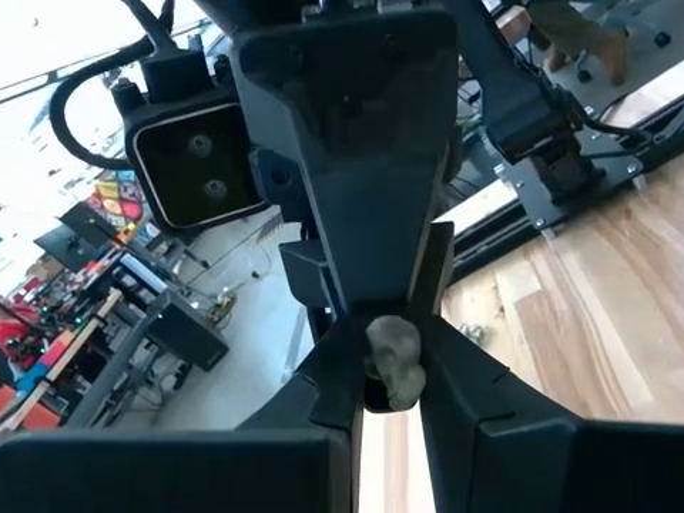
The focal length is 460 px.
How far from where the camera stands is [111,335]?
12.244ft

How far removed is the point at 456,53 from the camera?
12.0cm

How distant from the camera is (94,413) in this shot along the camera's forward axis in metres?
3.173

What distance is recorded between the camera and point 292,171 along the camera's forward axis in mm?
174

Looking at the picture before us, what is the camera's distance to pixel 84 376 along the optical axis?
11.375 ft

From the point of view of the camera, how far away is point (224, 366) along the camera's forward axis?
3.312 metres

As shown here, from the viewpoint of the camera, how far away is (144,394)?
12.379 ft

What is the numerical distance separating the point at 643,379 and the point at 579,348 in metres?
0.064

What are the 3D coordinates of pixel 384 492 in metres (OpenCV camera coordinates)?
(0.041, 0.231, 0.447)

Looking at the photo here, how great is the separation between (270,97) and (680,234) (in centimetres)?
44.4

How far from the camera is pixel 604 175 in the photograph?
513mm

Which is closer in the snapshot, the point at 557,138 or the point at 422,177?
the point at 422,177

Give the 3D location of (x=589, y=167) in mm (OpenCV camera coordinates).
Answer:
(281, -101, 520)

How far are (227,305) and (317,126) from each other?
4.261 m

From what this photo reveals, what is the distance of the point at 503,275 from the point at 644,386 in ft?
0.722

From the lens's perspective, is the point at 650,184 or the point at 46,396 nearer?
the point at 650,184

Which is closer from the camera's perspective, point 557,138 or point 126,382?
point 557,138
